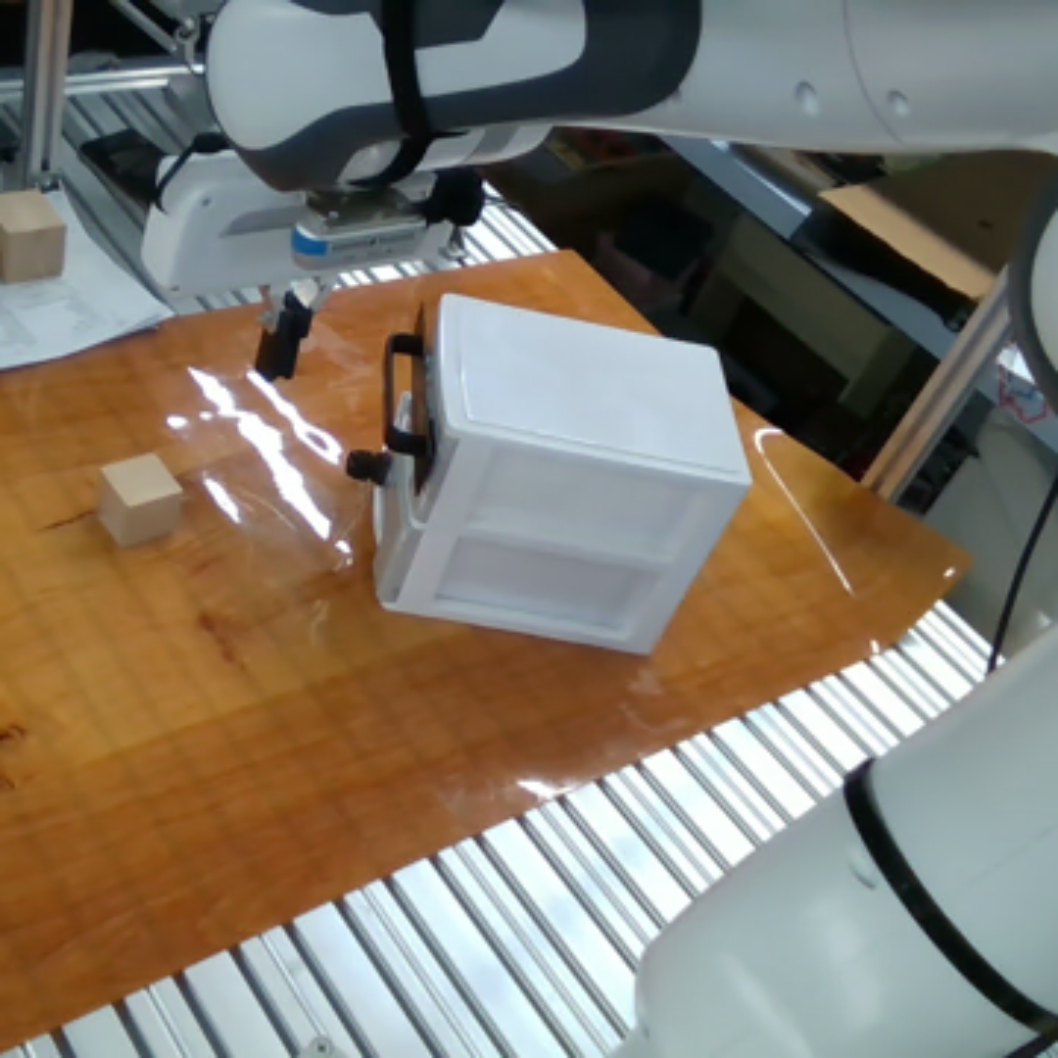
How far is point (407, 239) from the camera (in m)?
0.830
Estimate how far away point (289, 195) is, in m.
0.751
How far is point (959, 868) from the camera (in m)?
0.457
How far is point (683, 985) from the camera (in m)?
0.502
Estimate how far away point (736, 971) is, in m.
0.489
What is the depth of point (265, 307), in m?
0.836
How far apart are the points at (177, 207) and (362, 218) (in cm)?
12.4
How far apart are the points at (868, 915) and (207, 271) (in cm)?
48.5
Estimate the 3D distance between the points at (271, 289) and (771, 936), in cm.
48.1
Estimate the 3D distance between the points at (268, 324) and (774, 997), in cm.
51.2
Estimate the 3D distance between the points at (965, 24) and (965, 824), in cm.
25.9
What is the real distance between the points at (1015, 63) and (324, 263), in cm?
47.0
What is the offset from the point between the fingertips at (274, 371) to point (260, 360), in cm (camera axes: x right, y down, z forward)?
-0.9, -0.6, -1.0
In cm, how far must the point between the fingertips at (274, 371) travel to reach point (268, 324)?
4.7
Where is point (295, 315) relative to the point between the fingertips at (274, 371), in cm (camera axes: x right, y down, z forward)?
1.6, -3.0, -4.1
